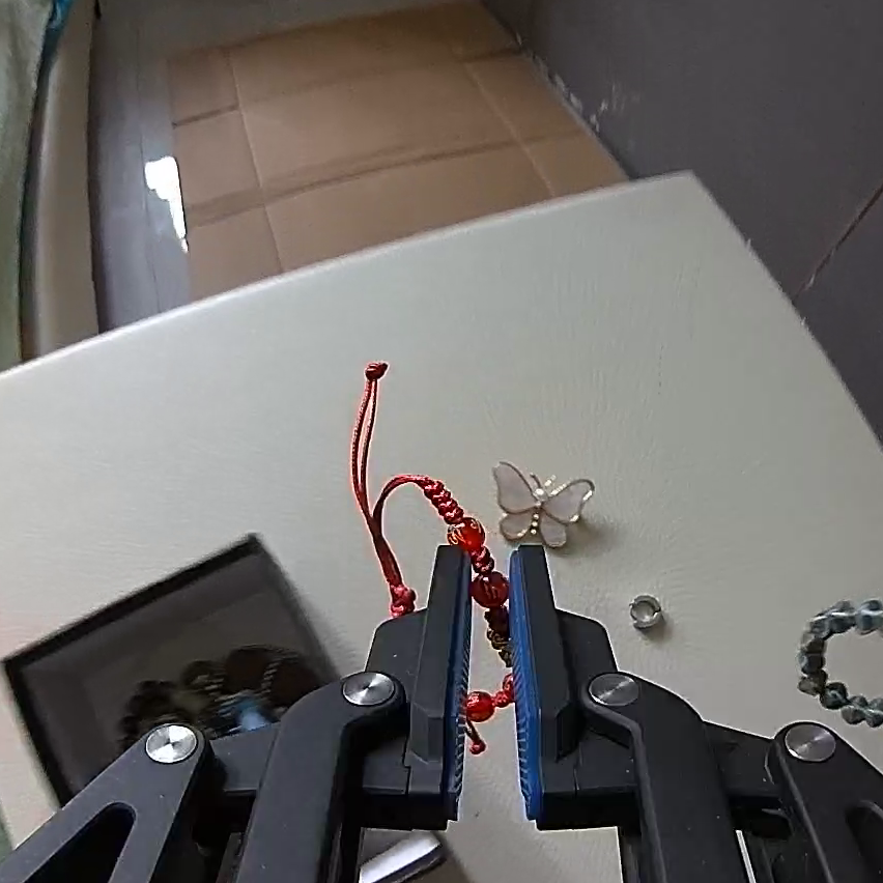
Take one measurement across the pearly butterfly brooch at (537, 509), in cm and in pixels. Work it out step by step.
True span ≈ 3.3 cm
Endpoints: (497, 501), (580, 518)
Span in the image = √((580 − 497)² + (518 − 501)²) = 85 px
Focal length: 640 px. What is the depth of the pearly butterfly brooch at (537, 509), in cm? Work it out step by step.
Depth = focal length × true span / span in the image = 640 × 3.3 / 85 = 24.8 cm
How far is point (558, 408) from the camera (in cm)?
26.9
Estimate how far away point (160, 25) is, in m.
1.075
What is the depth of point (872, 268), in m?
0.587
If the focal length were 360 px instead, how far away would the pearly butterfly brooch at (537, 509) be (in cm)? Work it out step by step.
Depth = focal length × true span / span in the image = 360 × 3.3 / 85 = 14.0 cm
